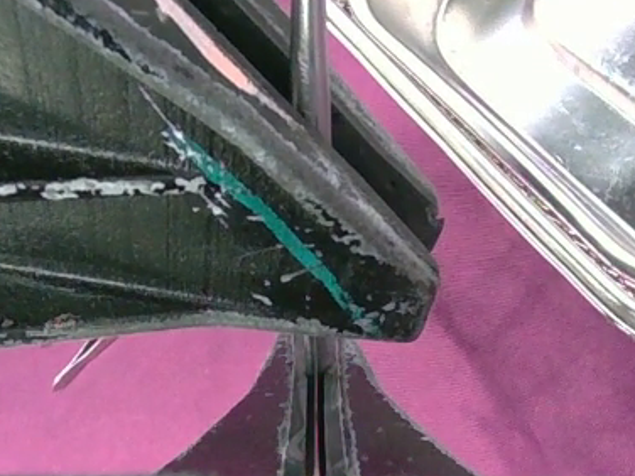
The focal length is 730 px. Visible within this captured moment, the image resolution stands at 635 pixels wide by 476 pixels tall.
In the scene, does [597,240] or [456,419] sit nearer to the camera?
[597,240]

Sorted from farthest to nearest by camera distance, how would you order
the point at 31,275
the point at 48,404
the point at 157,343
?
the point at 48,404
the point at 157,343
the point at 31,275

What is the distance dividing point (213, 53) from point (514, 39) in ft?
0.607

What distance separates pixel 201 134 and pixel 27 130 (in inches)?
0.78

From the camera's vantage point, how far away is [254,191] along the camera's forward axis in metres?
0.084

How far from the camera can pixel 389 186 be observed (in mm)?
99

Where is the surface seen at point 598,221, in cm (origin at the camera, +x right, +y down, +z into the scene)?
(8.2, -0.5, 21.1)

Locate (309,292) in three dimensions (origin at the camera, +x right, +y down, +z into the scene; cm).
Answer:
(-0.1, 0.7, 9.5)

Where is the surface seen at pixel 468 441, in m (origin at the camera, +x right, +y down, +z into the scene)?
(0.048, 0.064, 0.226)

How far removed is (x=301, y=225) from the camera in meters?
0.087

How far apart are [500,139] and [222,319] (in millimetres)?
123

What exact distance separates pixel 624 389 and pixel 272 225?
0.504ft

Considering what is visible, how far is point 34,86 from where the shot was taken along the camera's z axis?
0.077m

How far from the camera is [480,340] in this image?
0.759ft

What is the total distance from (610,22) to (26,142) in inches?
7.62

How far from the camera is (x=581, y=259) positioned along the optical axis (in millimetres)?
155

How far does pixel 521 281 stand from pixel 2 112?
0.179 meters

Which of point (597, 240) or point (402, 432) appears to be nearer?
point (402, 432)

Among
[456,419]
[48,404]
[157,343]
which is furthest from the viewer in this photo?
[48,404]

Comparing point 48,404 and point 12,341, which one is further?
point 48,404

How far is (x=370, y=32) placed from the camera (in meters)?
0.216

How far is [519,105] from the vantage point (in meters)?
0.236

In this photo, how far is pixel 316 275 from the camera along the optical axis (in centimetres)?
9.3
